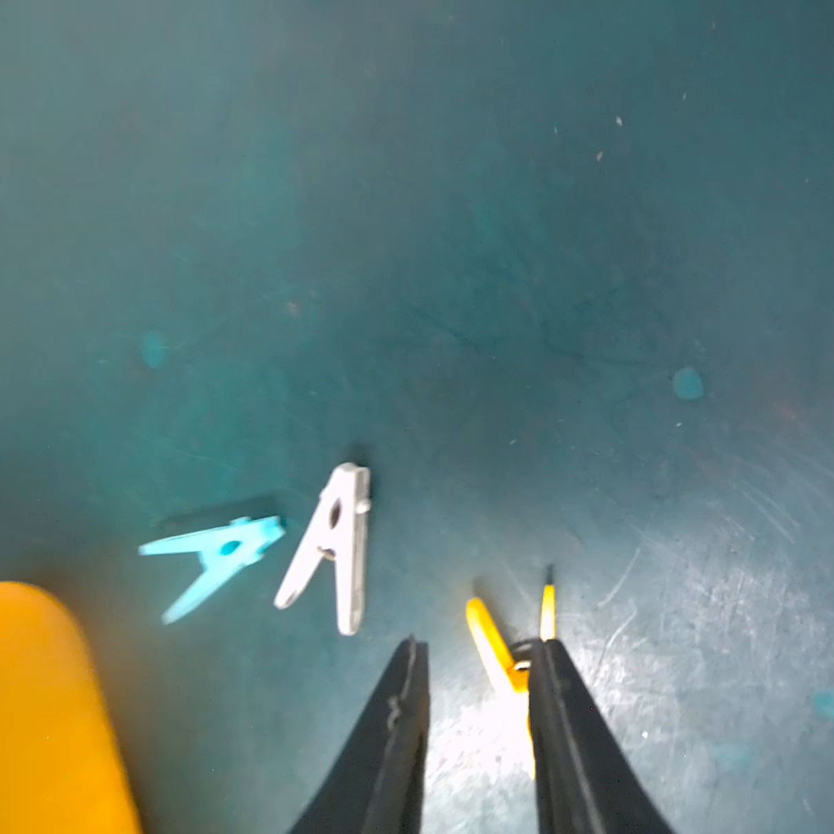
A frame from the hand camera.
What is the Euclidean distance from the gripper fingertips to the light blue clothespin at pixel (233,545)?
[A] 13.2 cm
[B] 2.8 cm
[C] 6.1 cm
[A]
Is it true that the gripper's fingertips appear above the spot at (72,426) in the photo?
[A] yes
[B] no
[B]
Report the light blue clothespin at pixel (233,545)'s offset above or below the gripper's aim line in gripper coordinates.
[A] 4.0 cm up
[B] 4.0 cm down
[B]
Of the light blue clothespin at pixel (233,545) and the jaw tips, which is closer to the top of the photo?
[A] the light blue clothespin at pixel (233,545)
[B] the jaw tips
[A]
